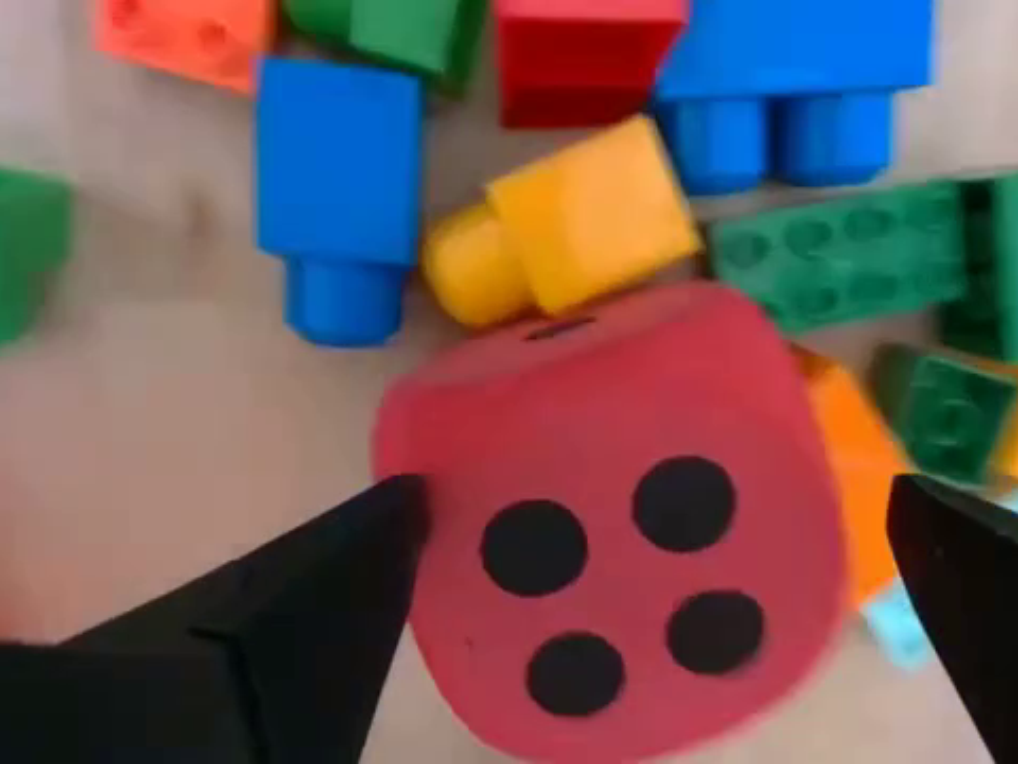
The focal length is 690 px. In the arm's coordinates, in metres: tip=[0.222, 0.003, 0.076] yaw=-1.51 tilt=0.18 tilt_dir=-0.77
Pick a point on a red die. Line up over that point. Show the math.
Red die: at (620, 521)
Where the gripper would land: (657, 506)
Gap right in the image: about -0.006 m
Gap up in the image: about -0.002 m
Image right, in the arm's axes = (cos(yaw), sin(yaw)) = (cos(-1.51), sin(-1.51)) = (0.061, -0.998)
Image up, in the arm's axes = (-sin(yaw), cos(yaw)) = (0.998, 0.061)
Move = gap right * image right + gap up * image up = -0.006 * (0.061, -0.998) + (-0.002) * (0.998, 0.061) = (-0.002, 0.006) m
Target = tip + move = (0.222, 0.003) + (-0.002, 0.006) = (0.220, 0.009) m
Length of the move = sqrt((-0.002)^2 + 0.006^2) = 0.006 m
Lined up before the move (within 0.02 m)? 0.006 < 0.02, so yes
